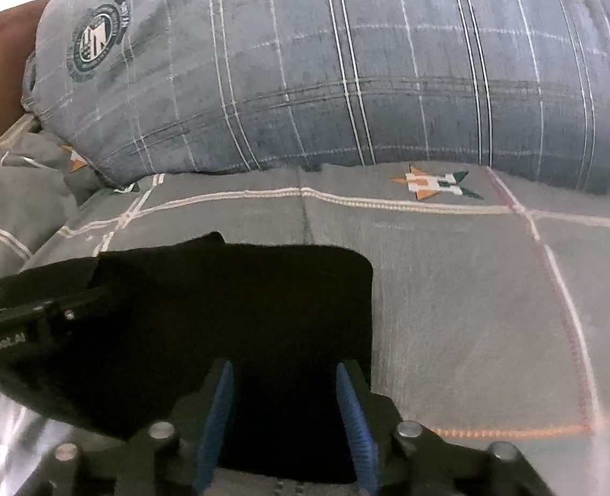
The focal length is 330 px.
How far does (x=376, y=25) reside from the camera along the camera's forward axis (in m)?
0.32

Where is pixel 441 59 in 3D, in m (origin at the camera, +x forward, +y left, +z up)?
(0.320, -0.163, 0.225)

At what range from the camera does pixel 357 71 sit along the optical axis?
0.35m

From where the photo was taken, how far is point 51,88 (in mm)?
438

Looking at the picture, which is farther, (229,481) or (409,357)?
(409,357)

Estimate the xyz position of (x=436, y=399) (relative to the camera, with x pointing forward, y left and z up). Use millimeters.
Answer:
(149, -70, -76)

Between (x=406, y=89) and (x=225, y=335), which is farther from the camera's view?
(x=406, y=89)

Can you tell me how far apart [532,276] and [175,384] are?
244mm

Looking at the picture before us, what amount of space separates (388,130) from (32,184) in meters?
0.54

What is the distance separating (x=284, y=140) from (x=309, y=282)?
275 mm

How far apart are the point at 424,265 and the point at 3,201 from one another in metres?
0.57

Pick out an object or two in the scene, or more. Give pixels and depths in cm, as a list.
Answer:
- grey checked sheet (461,315): 18.6 cm

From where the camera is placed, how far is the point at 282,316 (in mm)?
176

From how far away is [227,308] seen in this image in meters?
0.18

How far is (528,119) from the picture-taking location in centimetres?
31.5

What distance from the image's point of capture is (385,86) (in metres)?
0.35

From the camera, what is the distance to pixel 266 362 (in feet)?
0.53
